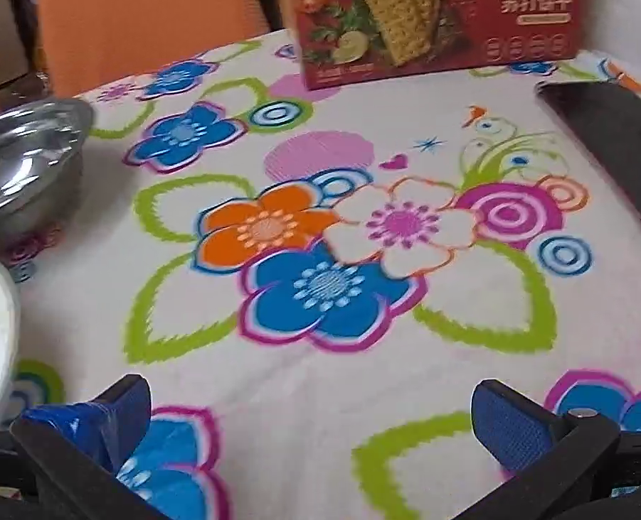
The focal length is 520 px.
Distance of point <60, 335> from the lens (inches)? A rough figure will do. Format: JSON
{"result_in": 9}
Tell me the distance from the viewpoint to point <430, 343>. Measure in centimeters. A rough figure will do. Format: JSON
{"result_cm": 21}
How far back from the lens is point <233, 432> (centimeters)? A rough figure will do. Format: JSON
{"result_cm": 19}
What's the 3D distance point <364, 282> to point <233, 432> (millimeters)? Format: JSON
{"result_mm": 88}
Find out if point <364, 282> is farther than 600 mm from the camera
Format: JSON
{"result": false}
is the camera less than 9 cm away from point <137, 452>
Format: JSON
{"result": false}
